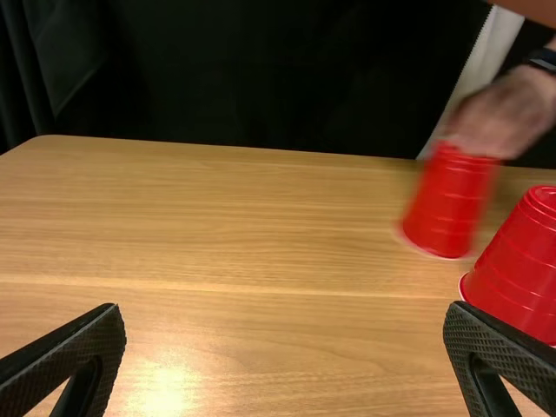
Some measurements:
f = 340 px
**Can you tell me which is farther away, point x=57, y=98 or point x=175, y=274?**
point x=57, y=98

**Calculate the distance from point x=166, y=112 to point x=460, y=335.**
67.4 centimetres

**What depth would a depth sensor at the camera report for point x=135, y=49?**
60.2 centimetres

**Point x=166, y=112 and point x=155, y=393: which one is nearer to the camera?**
point x=155, y=393

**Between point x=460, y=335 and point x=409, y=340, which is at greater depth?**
point x=409, y=340

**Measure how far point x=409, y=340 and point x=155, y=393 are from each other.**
19.7 centimetres

